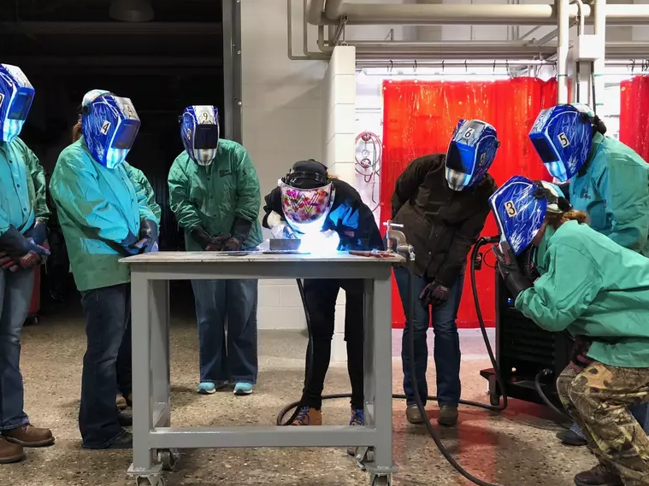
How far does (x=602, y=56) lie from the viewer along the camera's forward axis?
3.47 metres

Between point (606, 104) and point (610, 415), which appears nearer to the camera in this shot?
point (610, 415)

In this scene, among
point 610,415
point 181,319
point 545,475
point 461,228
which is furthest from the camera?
point 181,319

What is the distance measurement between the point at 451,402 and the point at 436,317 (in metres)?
0.38

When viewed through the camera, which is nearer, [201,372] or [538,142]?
[538,142]

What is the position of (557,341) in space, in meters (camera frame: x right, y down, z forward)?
(0.99, 0.42, 2.68)

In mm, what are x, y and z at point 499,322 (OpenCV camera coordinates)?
(827, 377, 2970)

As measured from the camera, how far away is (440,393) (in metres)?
2.73

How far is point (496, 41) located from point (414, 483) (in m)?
3.05

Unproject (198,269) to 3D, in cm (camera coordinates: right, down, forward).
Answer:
(-40, 8, 195)

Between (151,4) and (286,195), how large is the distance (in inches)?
185

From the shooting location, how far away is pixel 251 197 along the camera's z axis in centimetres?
319

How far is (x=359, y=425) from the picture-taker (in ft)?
7.20

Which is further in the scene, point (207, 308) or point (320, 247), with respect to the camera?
point (207, 308)

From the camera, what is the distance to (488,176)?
8.94ft

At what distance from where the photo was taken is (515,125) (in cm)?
435

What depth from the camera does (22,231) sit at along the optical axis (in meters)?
2.32

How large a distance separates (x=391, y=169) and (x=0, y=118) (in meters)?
2.69

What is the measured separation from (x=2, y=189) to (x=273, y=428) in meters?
1.30

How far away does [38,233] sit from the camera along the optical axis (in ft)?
7.84

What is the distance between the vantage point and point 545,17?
12.2 ft

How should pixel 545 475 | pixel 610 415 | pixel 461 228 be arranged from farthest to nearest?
1. pixel 461 228
2. pixel 545 475
3. pixel 610 415

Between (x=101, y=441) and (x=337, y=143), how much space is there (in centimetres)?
210
